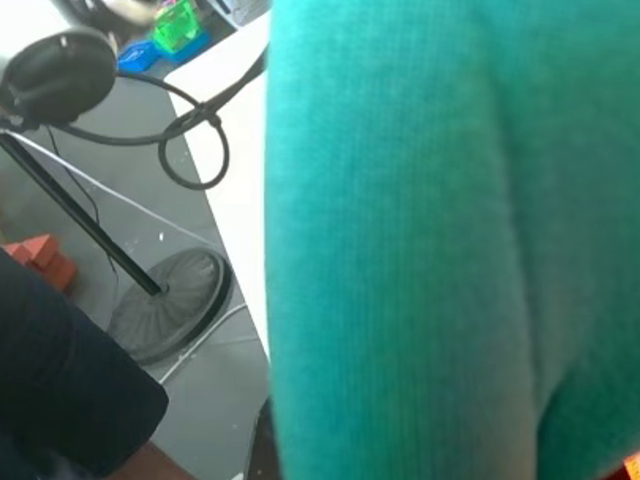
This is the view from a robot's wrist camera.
Query: Looking at this photo, what's the depth of the point at (x=106, y=474)?
Result: 79.1 cm
Query: Which one is closer to the lens, the point at (x=639, y=105) or the point at (x=52, y=463), in this image?
Result: the point at (x=639, y=105)
Query: Which is closest to the camera between the point at (x=618, y=371) and the point at (x=8, y=71)?
Result: the point at (x=618, y=371)
Query: Between the point at (x=588, y=476) and the point at (x=37, y=332), which is nearer the lens?
Result: the point at (x=588, y=476)
Query: What's the distance between the point at (x=639, y=105) and the point at (x=106, y=474)?
Result: 85.1 cm
